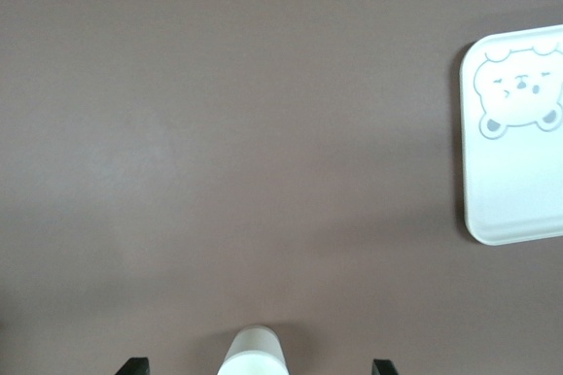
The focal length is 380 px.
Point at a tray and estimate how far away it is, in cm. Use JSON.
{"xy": [526, 80], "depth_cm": 39.8}
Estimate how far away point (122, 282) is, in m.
0.436
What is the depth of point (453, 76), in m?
0.398
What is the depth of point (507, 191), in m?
0.422
